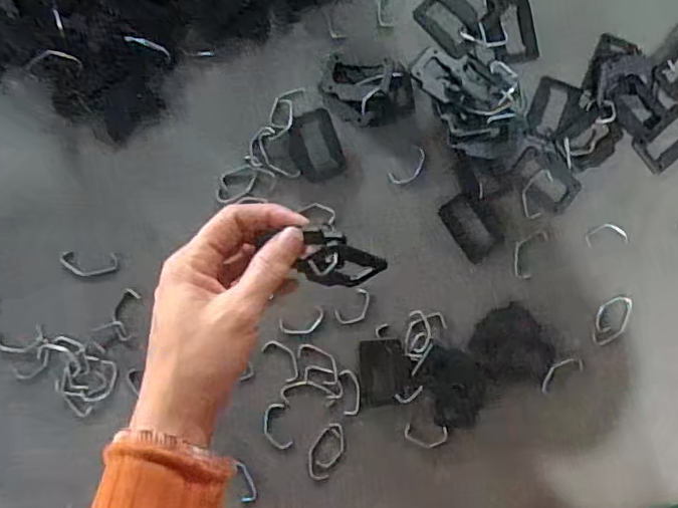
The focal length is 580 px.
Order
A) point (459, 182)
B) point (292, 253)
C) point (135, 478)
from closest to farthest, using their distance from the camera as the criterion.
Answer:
point (135, 478) → point (292, 253) → point (459, 182)

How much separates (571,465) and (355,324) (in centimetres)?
19.8

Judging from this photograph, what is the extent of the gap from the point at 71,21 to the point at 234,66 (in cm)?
12.1

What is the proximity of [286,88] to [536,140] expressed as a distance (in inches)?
7.80

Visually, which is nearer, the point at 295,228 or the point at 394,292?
the point at 295,228

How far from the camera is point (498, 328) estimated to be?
0.44 m

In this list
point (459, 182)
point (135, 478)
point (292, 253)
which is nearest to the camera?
point (135, 478)

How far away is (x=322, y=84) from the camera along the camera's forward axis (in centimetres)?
44.8

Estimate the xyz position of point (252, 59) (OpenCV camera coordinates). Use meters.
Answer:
(-0.066, -0.150, 0.453)

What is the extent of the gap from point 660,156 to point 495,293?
0.17 metres

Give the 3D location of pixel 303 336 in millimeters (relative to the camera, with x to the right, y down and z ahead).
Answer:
(-27, 64, 450)

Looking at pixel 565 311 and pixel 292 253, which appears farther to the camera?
pixel 565 311

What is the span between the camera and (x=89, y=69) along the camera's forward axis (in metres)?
0.45

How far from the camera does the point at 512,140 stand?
1.433 ft

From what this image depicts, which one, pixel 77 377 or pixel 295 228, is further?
pixel 77 377

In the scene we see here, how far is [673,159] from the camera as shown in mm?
438

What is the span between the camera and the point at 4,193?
0.47 m

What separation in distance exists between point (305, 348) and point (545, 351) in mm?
186

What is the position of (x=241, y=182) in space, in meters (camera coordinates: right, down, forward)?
(-0.075, -0.056, 0.456)

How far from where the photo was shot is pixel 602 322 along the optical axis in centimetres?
44.2

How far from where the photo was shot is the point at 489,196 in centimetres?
43.7

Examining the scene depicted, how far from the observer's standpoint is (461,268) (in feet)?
1.45

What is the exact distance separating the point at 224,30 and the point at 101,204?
0.537ft
